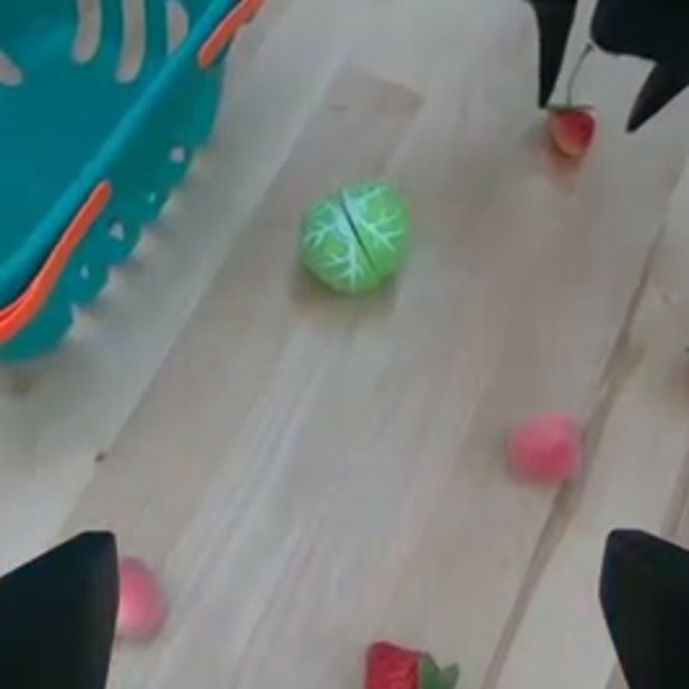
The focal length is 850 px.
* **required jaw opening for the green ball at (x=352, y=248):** 2 inches
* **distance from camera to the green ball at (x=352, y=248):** 15 inches
